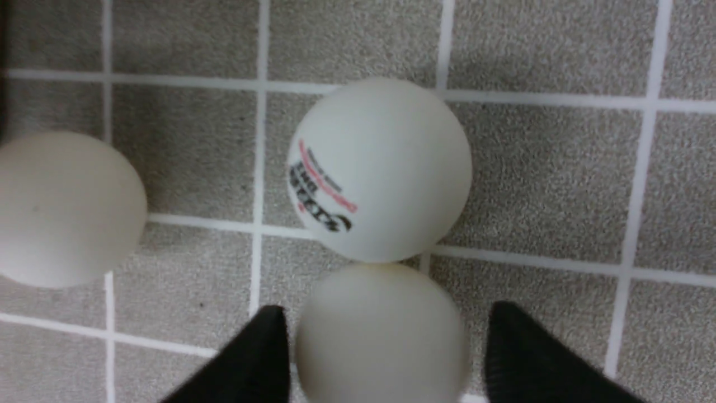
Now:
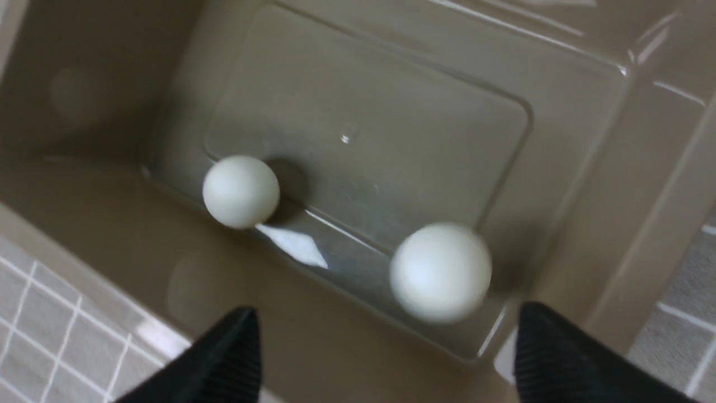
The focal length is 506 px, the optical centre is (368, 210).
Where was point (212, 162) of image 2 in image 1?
out of view
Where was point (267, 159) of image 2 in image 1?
out of view
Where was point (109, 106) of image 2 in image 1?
out of view
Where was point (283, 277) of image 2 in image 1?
out of view
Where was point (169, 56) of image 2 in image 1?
out of view
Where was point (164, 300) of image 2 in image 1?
out of view
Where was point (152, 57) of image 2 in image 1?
out of view
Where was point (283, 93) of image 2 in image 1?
out of view
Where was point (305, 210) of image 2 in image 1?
out of view
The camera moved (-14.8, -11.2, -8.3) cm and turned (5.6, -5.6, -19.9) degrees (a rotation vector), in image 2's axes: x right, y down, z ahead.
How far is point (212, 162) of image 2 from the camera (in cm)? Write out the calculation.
Same point in image 1: out of view, so can't triangulate
Estimated depth ≈ 30.9 cm
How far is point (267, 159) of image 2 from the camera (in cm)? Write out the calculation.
Same point in image 1: out of view, so can't triangulate
Estimated depth ≈ 29.7 cm
